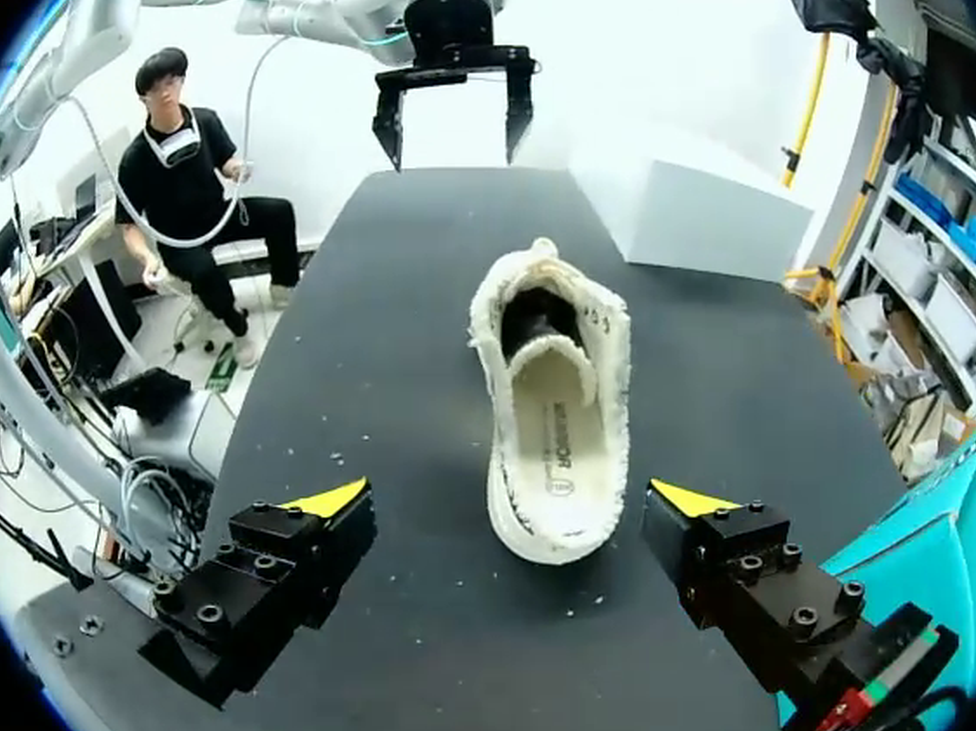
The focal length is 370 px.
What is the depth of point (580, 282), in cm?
24.2
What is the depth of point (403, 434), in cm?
24.7
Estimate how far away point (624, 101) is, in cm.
118.5
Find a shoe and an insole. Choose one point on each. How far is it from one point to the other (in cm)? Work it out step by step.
Shoe: pixel (551, 330), depth ≈ 22.3 cm
Insole: pixel (563, 447), depth ≈ 22.5 cm
Offset in the image plane ≈ 7.3 cm
Depth offset = 22.5 - 22.3 = 0.2 cm
Total distance = √(offset in the image plane² + depth offset²) = √(7.3² + 0.2²) = 7.3 cm
